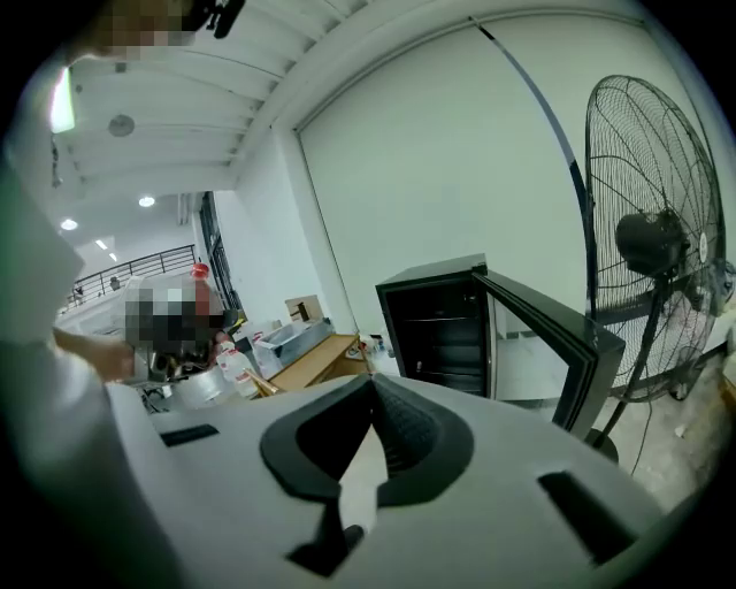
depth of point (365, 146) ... 1021 millimeters
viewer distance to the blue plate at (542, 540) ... No blue plate in this image
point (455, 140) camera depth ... 739 millimeters
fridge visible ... Yes
